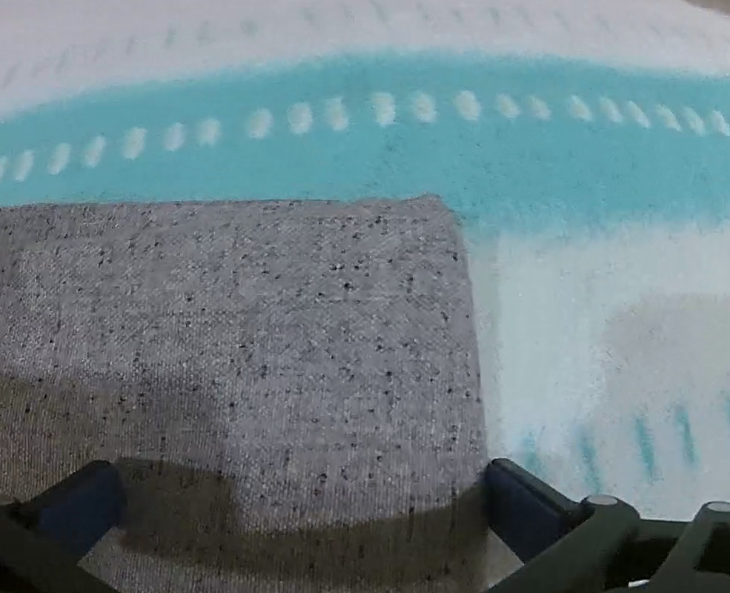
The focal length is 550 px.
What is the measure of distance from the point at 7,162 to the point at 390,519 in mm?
228

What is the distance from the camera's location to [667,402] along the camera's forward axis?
0.17 metres

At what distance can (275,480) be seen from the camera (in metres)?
0.13

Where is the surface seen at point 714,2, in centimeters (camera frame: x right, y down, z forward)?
(26.6, -22.3, 31.2)

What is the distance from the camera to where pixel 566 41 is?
0.863ft

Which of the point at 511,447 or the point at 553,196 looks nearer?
the point at 511,447

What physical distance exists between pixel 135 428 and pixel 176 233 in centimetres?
6.2

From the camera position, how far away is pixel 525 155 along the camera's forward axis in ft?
0.72

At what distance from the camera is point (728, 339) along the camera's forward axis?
7.27 inches

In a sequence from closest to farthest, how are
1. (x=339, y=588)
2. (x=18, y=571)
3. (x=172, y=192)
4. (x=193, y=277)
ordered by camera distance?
(x=18, y=571)
(x=339, y=588)
(x=193, y=277)
(x=172, y=192)

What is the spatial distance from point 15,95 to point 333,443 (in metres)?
0.25

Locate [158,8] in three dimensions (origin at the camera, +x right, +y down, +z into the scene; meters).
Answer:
(-0.112, -0.167, 0.271)

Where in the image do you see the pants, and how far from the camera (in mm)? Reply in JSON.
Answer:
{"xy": [187, 314], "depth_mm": 152}

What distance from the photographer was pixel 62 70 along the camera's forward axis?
0.811 ft

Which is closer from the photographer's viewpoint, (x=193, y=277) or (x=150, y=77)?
(x=193, y=277)

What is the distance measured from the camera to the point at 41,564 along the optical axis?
0.06m

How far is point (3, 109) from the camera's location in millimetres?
235

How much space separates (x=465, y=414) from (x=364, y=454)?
0.03m
